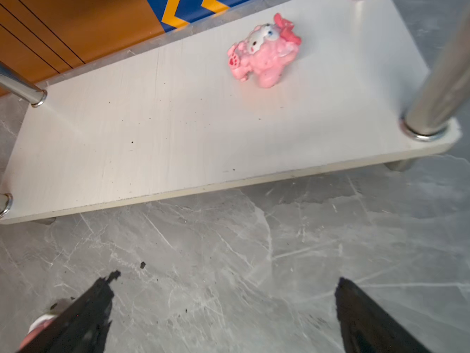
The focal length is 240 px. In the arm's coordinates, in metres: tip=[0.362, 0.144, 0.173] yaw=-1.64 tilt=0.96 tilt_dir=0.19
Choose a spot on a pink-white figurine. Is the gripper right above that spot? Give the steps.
Pink-white figurine: at (262, 52)
Spot straight below the gripper: (276, 284)
Gap right in the image ≈ 0.020 m (measured parallel to the ground, though from here the point appears left of the landing spot)
Gap up in the image ≈ 0.175 m
Image right, in the arm's axes = (cos(yaw), sin(yaw)) = (cos(-1.64), sin(-1.64)) = (-0.069, -0.998)
Image up, in the arm's axes = (-sin(yaw), cos(yaw)) = (0.998, -0.069)
Move = gap right × image right + gap up × image up = 0.020 × (-0.069, -0.998) + 0.175 × (0.998, -0.069) = (0.173, -0.032) m
New position = tip + move = (0.362, 0.144) + (0.173, -0.032) = (0.535, 0.112) m
Distance to move = √(0.173² + (-0.032)²) = 0.176 m
Lined up (within 0.02 m)? 0.176 ≥ 0.02, so no
